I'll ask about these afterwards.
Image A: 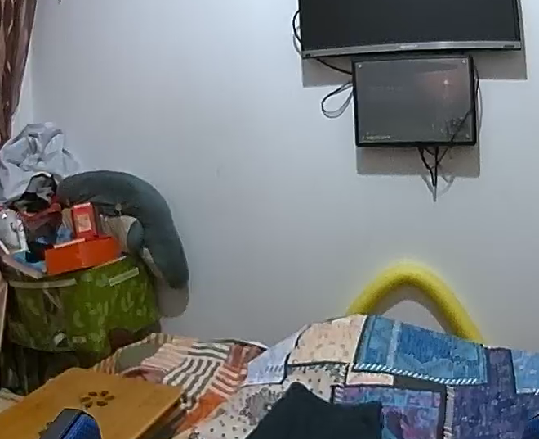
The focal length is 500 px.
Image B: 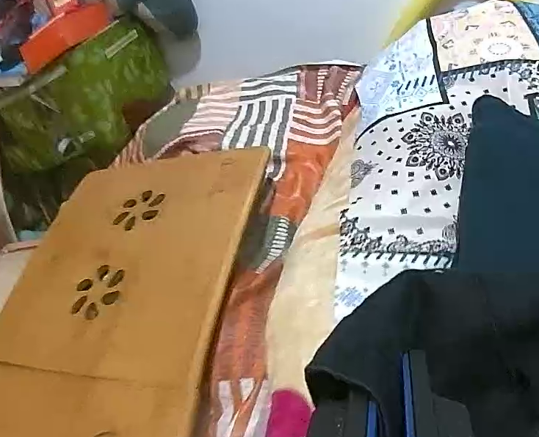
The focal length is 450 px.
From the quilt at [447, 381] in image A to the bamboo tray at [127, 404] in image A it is 0.64 meters.
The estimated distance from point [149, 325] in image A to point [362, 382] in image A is 1.34 meters.
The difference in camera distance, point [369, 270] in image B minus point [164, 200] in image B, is -0.21 meters.
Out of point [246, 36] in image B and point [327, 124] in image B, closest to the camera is point [327, 124] in image B.
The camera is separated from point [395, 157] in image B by 0.46 meters.
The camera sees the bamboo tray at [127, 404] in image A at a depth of 0.96 meters.
